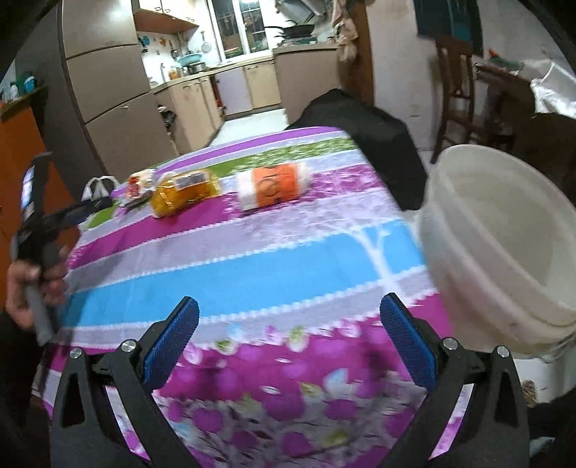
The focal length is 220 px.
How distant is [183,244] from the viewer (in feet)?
0.790

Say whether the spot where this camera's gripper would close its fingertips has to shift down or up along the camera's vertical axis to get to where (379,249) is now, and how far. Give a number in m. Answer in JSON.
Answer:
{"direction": "up", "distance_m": 0.025}

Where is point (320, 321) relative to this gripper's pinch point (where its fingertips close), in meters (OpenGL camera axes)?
(0.021, -0.026, -0.025)

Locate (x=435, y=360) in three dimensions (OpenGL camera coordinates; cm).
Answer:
(5.2, -4.4, -5.7)

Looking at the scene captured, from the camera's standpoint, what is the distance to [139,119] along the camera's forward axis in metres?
0.811

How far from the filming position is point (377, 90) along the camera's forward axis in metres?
1.048

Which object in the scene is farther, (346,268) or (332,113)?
(332,113)

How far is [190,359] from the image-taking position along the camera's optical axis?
143 mm

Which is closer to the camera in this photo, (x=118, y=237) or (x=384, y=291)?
(x=384, y=291)

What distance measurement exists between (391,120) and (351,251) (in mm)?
1183

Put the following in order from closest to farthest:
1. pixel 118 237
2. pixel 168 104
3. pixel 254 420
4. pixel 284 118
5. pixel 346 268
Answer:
pixel 254 420 < pixel 346 268 < pixel 118 237 < pixel 168 104 < pixel 284 118

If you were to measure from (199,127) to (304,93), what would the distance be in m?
1.024

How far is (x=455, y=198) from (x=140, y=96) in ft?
4.347

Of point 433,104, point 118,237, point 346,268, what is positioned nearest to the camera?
point 346,268

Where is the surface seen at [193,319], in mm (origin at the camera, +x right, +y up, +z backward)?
(-51, -43, -103)

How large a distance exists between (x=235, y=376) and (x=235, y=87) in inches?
121.48

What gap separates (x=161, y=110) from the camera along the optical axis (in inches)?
40.76

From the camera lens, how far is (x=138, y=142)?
82.9 cm

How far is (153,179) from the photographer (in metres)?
0.341

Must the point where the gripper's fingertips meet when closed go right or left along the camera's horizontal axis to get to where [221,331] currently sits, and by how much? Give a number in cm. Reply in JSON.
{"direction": "left", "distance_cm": 5.6}

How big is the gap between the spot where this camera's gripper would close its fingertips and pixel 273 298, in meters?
0.050

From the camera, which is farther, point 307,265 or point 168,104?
point 168,104

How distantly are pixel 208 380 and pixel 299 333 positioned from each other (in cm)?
7.9

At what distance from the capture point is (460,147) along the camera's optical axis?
18.7 cm

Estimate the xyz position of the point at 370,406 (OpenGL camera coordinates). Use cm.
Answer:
(5.1, -10.8, -10.3)

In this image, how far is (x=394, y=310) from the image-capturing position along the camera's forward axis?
0.311 feet
